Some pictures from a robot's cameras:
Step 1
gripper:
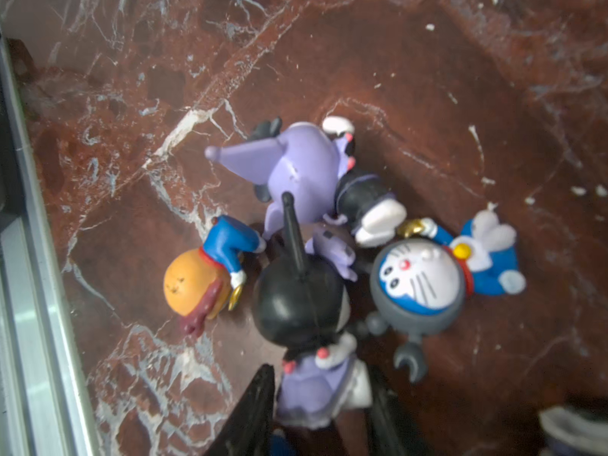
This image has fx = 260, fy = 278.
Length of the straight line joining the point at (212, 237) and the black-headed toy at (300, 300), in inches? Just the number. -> 1.9
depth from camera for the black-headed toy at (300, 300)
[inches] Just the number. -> 3.1
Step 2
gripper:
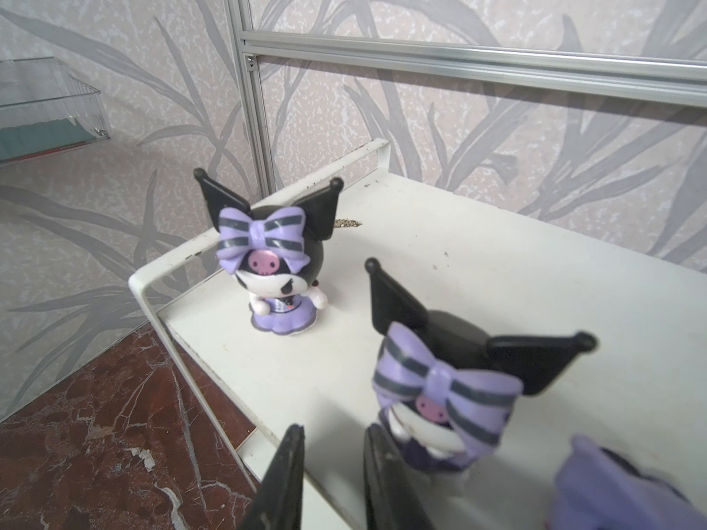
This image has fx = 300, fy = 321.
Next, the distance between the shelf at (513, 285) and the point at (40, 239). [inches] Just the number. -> 24.6
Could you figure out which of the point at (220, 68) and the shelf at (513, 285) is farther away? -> point at (220, 68)
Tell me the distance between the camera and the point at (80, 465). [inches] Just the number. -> 14.7
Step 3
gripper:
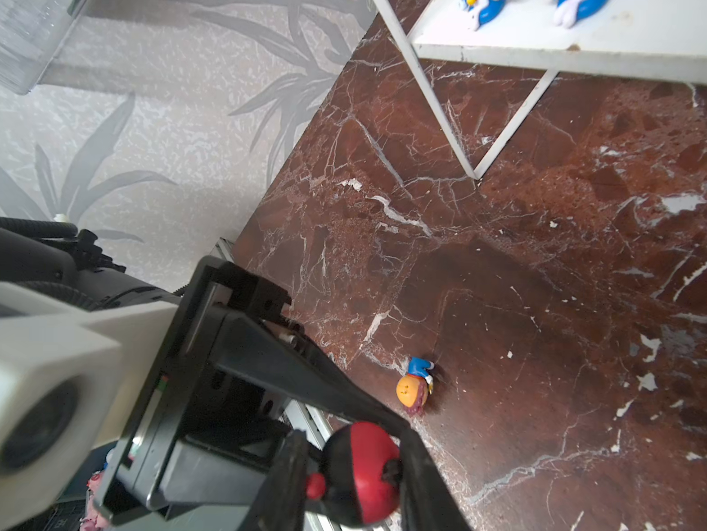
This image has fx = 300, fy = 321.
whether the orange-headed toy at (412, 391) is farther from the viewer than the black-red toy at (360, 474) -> Yes
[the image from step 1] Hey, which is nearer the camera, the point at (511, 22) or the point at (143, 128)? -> point at (511, 22)
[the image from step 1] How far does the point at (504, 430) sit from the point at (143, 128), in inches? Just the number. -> 8.6
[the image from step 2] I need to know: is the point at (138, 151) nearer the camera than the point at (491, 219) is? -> No
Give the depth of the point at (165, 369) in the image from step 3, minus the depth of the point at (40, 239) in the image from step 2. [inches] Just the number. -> -11.9
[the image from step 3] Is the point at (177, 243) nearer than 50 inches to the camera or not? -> Yes
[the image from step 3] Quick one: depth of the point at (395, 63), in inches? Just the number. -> 19.6
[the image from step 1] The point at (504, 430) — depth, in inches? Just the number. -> 3.2
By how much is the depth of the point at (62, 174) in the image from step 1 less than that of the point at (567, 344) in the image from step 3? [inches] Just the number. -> 2.2
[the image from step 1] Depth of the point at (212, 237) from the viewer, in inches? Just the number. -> 4.2
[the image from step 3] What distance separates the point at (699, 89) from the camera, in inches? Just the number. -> 9.6
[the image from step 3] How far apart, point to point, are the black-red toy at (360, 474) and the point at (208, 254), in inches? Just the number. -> 26.8
